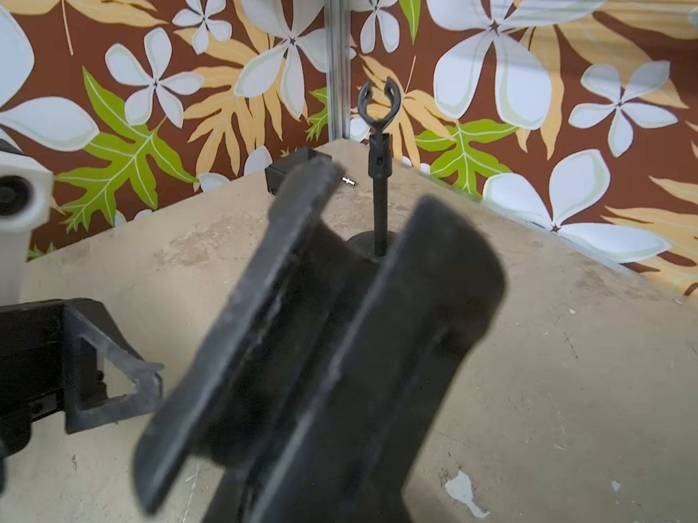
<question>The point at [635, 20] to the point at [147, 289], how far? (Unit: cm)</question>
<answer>62.3 cm</answer>
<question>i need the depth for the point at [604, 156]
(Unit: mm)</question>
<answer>465 mm</answer>
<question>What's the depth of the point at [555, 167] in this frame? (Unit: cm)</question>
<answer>51.4 cm</answer>
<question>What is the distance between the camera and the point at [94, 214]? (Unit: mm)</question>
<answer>554 mm</answer>
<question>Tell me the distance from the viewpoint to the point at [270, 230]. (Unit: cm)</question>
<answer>5.9 cm</answer>
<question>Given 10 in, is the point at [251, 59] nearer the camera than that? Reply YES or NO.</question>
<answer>NO</answer>
